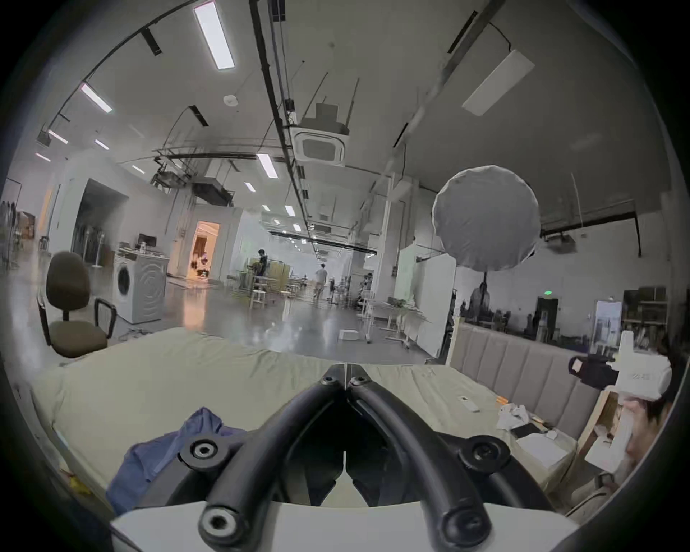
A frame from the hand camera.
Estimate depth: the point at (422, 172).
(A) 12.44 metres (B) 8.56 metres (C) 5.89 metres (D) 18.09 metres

(C) 5.89 metres

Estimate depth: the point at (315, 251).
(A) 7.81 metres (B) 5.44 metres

(A) 7.81 metres

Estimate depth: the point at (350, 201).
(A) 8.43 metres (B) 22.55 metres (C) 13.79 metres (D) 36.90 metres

(A) 8.43 metres

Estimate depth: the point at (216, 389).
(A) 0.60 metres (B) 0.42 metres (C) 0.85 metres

(A) 0.60 metres

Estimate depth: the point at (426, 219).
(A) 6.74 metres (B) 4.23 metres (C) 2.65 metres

(A) 6.74 metres

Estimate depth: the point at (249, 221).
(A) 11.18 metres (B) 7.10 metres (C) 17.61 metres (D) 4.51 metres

(B) 7.10 metres

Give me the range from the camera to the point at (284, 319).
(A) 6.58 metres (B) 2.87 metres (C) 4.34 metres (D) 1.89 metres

(C) 4.34 metres

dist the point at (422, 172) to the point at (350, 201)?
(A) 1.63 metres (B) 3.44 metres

(B) 3.44 metres

